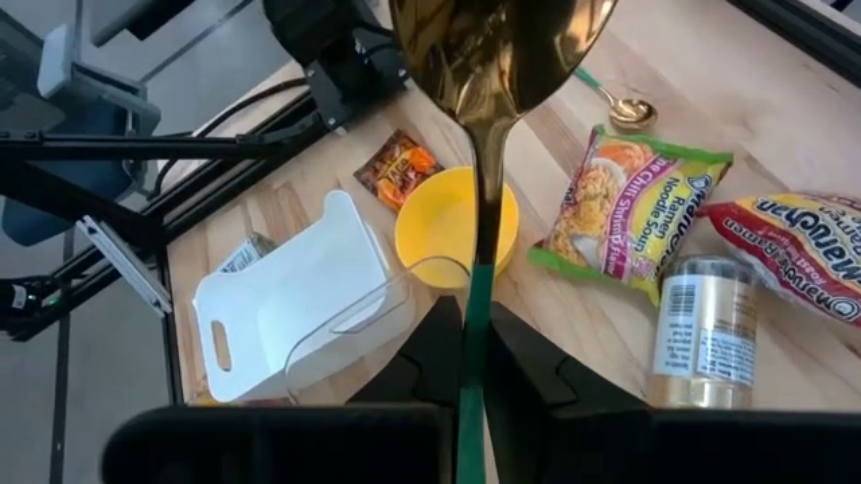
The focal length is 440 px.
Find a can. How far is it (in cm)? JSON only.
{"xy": [704, 365], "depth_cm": 27.9}
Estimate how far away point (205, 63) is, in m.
2.339
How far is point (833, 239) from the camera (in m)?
0.273
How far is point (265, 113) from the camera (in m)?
0.643
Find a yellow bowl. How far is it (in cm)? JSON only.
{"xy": [435, 227], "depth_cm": 43.9}
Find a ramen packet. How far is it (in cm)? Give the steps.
Location: (643, 180)
Opposite edges: (594, 276), (663, 142)
Apparent size = √((663 − 594)² + (276 − 142)²) = 151 px
Real size ≈ 13.2 cm
Depth = focal length × real size / apparent size = 440 × 13.2 / 151 = 38.5 cm
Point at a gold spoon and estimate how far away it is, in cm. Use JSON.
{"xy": [632, 112], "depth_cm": 41.4}
